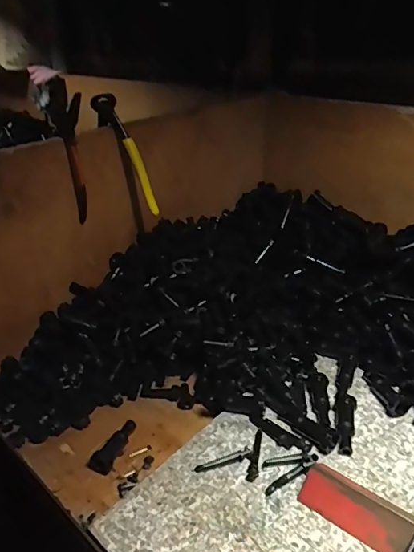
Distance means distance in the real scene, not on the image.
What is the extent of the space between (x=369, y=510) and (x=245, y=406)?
0.537ft

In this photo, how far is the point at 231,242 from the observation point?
0.672 meters

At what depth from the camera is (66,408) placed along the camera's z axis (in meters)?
0.567

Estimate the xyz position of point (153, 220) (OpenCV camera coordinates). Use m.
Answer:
(-0.080, -0.084, 0.686)

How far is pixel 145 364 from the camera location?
0.603 m

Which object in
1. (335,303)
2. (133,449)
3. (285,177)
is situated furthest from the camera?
(285,177)

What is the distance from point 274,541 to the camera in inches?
15.60

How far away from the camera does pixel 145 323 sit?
0.604 meters

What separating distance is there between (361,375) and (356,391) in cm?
2.7

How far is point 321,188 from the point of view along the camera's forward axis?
0.812 meters

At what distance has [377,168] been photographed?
73.1cm

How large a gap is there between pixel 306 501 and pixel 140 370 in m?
0.265

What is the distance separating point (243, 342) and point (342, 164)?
377mm

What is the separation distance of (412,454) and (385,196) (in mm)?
412

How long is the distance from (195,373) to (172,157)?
31.5cm

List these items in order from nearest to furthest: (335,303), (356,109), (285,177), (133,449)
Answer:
(133,449) < (335,303) < (356,109) < (285,177)

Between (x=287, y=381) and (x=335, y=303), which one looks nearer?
(x=287, y=381)

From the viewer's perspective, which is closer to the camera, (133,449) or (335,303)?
(133,449)

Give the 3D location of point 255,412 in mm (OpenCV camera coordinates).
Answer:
(54, 153, 513)

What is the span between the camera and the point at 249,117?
0.811m

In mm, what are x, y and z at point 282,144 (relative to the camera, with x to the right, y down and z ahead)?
(137, -241, 836)

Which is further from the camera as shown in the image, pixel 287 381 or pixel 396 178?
pixel 396 178

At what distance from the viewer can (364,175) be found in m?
0.752
